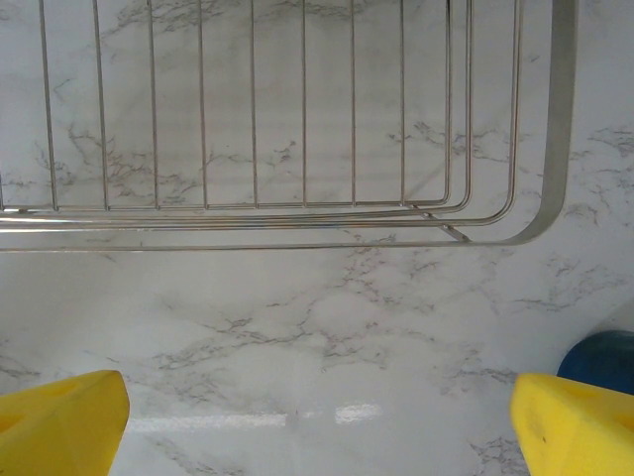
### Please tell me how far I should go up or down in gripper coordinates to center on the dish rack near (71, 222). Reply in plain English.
The gripper's vertical error to the dish rack near (71, 222), expressed in its own frame, is 25 mm down.

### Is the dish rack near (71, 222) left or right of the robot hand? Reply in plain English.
In the photo, the dish rack is found to the left of the gripper.

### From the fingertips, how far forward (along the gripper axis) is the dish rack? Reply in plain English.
The approach-axis offset between the TCP and the dish rack is 168 mm.

